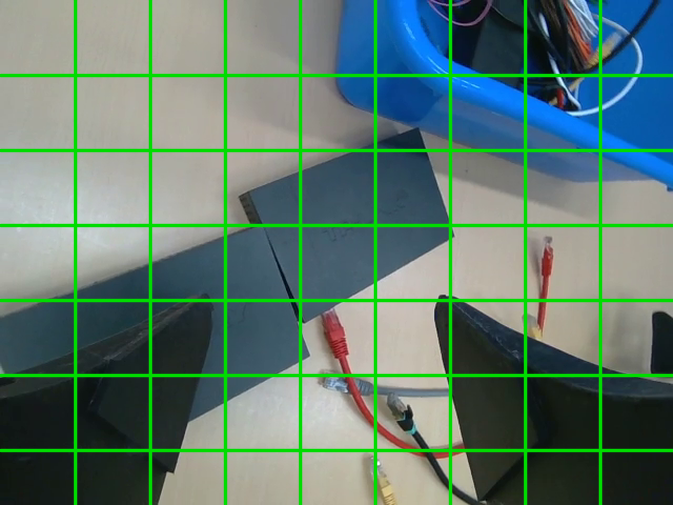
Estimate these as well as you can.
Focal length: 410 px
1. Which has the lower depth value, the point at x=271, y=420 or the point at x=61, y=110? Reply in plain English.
Pretty sure it's the point at x=61, y=110.
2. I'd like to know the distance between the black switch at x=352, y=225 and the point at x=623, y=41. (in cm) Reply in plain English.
Roughly 33.5 centimeters in a straight line.
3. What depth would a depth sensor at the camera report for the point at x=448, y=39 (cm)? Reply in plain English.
37.4 centimeters from the camera.
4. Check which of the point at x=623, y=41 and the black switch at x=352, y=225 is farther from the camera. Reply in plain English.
That's the point at x=623, y=41.
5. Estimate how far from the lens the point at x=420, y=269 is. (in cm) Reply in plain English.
Depth: 37.1 centimeters.
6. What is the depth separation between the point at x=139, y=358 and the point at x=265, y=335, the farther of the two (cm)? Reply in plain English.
17.9 centimeters, approximately.
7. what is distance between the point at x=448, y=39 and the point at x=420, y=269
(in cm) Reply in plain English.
About 21.2 centimeters.
